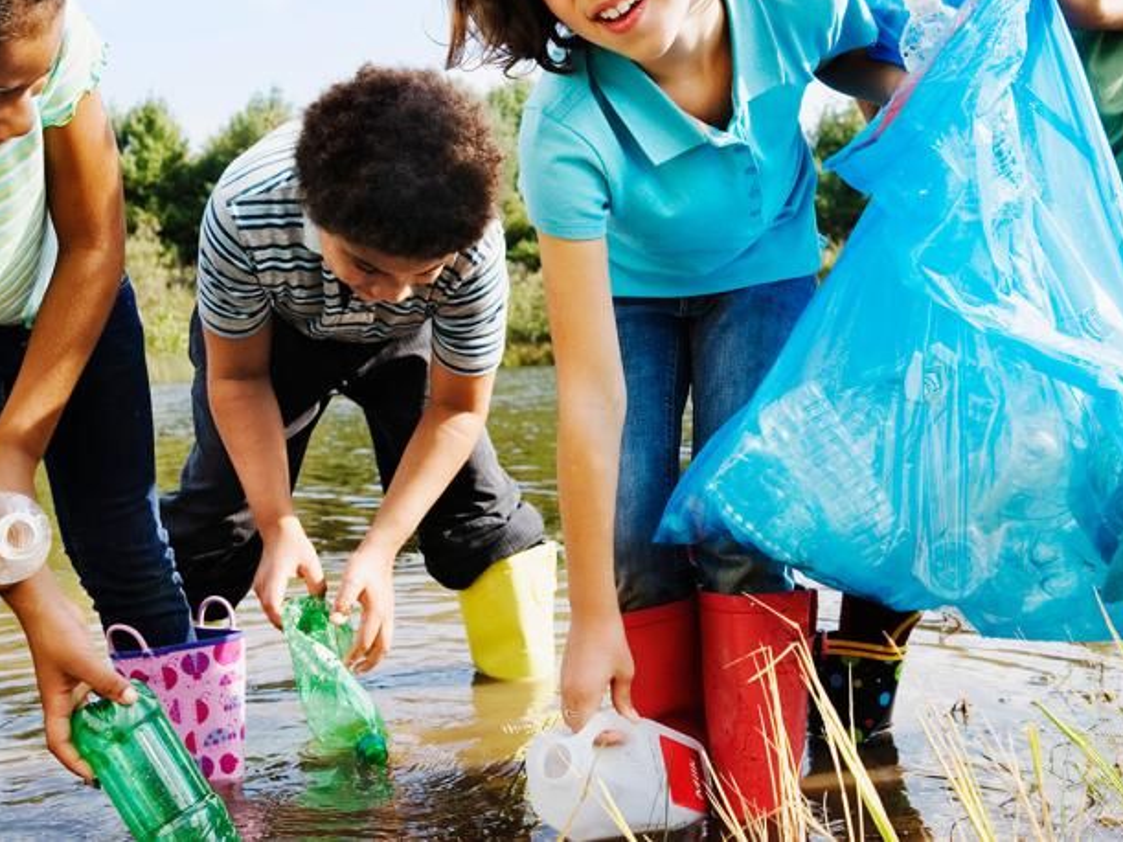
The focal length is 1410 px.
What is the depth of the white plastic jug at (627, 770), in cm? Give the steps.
Opposite edges: (525, 776), (703, 776)
Physical size ≈ 29.6 cm
Apparent size = 703 - 525 = 178 px
Depth = focal length · physical size / apparent size = 1410 · 29.6 / 178 = 234.5 cm
